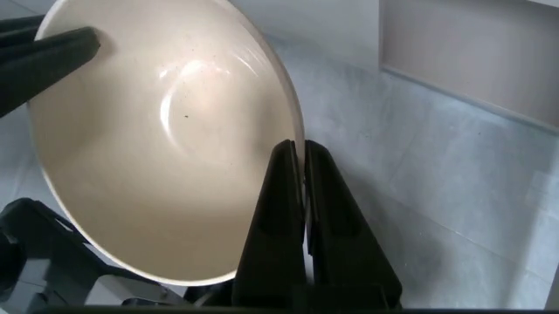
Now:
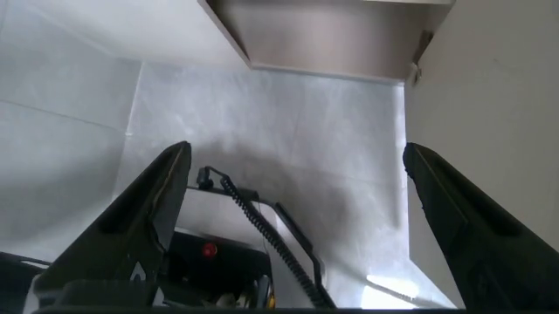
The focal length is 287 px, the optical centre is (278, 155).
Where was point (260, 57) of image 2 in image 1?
[398, 59]
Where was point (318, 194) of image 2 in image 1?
[409, 238]
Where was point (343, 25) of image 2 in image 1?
[532, 45]
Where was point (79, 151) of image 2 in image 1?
hidden
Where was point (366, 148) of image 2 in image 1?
[491, 205]
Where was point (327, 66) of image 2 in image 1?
[488, 95]
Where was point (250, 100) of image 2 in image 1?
[357, 104]
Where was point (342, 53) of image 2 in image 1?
[517, 83]
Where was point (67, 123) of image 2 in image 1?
hidden
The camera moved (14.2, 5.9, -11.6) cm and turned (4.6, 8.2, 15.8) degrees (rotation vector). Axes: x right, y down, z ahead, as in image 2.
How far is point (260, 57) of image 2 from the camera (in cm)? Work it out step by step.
Same point in image 1: (398, 59)
Lens distortion: small
With the camera's turn undone = (398, 59) rotated by (-4.6, -8.2, -15.8) degrees = (325, 66)
Shift in x = 325 - 260 = 65 px
Pixels from centre = 325 - 278 = 47 px
Depth = (focal length * move right - pixels from centre * move ahead) / shift = (287 * 14.2 - 47 * (-11.6)) / 65 = (4075.4 - (-545.2)) / 65 = 4620.6 / 65 = 71.1 cm
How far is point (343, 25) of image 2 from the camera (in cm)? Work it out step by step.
Same point in image 1: (532, 45)
Lens distortion: small
With the camera's turn undone = (532, 45) rotated by (-4.6, -8.2, -15.8) degrees = (430, 29)
Shift in x = 430 - 343 = 87 px
Pixels from centre = 430 - 278 = 152 px
Depth = (focal length * move right - pixels from centre * move ahead) / shift = (287 * 14.2 - 152 * (-11.6)) / 87 = (4075.4 - (-1763.2)) / 87 = 5838.6 / 87 = 67.1 cm
